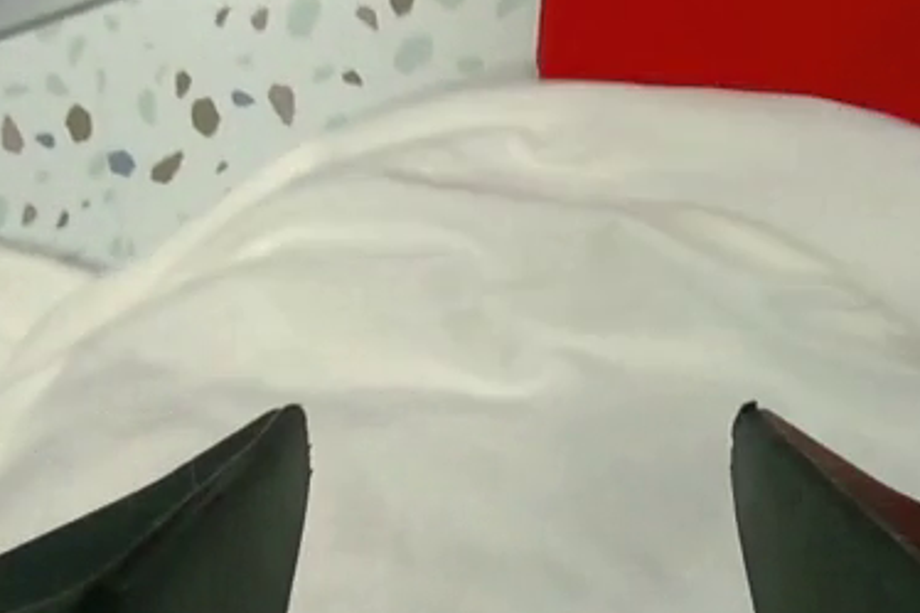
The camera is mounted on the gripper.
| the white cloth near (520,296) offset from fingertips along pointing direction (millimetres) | 175 |
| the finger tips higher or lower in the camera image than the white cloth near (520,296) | lower |
